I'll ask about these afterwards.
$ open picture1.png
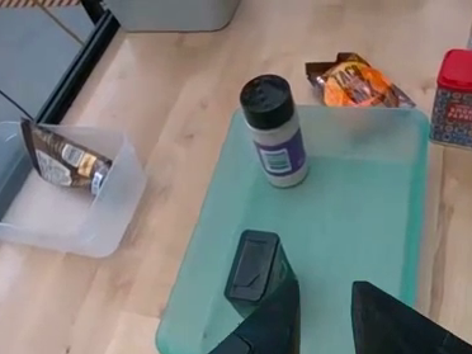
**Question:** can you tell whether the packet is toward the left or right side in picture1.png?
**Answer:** Left.

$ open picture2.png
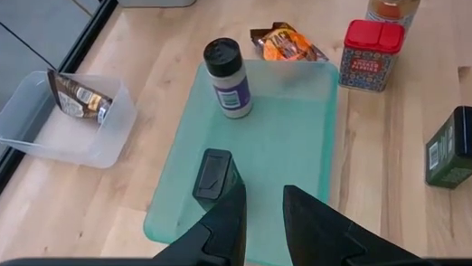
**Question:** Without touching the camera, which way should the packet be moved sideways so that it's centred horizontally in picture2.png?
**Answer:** Right.

